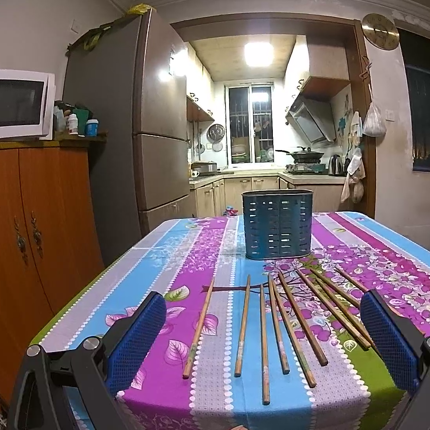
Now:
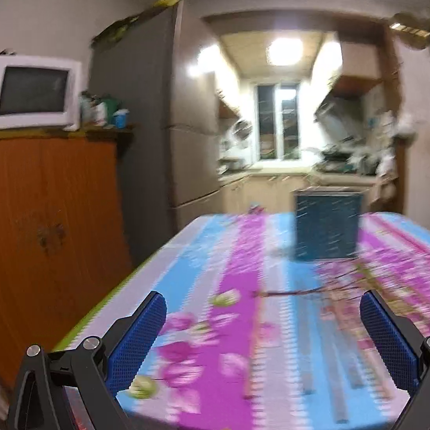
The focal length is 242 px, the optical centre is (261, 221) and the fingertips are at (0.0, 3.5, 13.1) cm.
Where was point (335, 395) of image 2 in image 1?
[264, 379]
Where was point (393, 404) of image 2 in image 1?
[315, 390]
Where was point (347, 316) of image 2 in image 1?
[288, 308]
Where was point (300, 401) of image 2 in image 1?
[227, 382]
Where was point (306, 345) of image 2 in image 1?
[243, 334]
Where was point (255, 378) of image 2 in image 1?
[194, 362]
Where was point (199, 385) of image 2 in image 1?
[145, 367]
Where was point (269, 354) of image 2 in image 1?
[208, 341]
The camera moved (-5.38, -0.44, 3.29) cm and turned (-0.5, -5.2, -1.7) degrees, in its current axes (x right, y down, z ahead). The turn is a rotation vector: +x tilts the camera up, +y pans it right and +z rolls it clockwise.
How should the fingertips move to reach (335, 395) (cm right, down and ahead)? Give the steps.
In image 1: (264, 379)
Lens distortion: too large to triangulate
Estimated depth ~ 17.8 cm
Right of the camera ~ 7.1 cm
Down from the camera ~ 16.5 cm
Offset = (right, down, depth) - fingertips = (7.1, 16.5, 17.8) - (0.0, 3.5, 13.1) = (7.1, 13.0, 4.7) cm
Between the fingers? no
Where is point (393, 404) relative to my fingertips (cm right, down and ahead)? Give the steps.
In image 1: (315, 390)
Lens distortion: too large to triangulate
Estimated depth ~ 15.1 cm
Right of the camera ~ 12.3 cm
Down from the camera ~ 17.1 cm
Offset = (right, down, depth) - fingertips = (12.3, 17.1, 15.1) - (0.0, 3.5, 13.1) = (12.3, 13.6, 2.0) cm
Between the fingers? no
